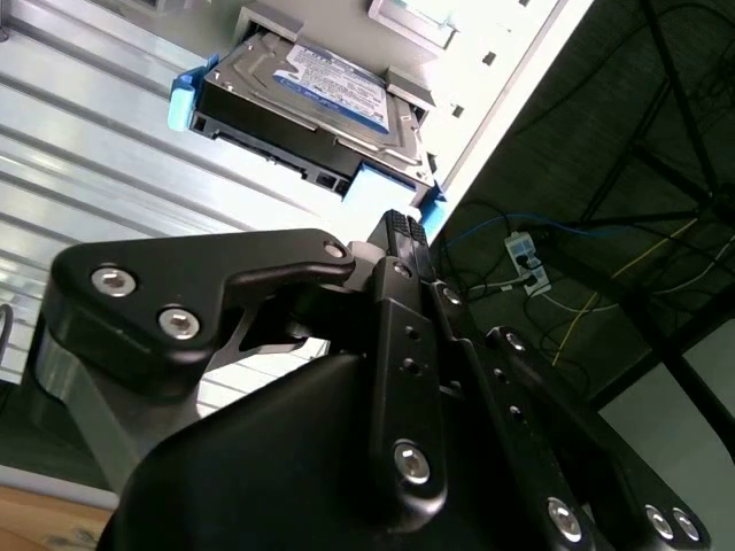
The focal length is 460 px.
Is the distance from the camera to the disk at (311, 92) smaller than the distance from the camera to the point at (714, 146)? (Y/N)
Y
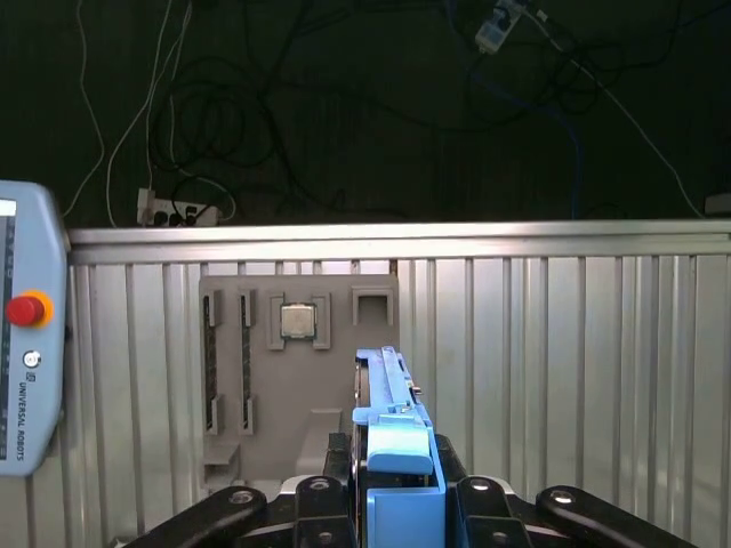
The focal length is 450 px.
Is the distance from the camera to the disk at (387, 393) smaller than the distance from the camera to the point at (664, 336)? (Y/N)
Y
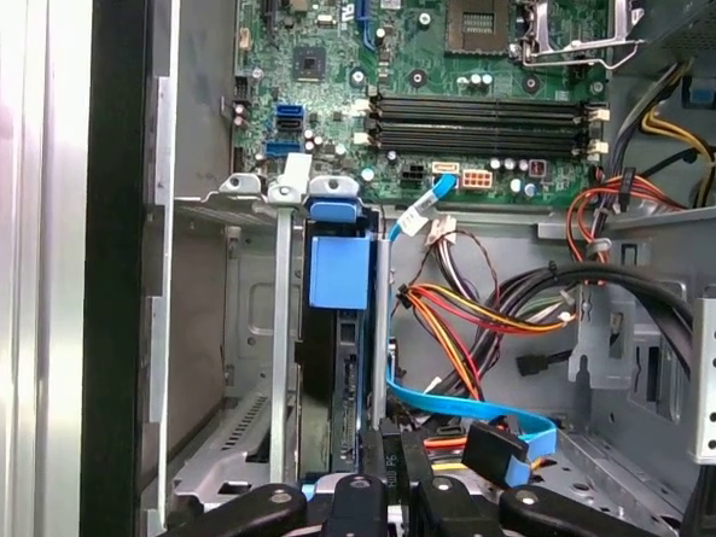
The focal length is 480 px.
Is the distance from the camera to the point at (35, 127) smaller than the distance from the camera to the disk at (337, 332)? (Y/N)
N
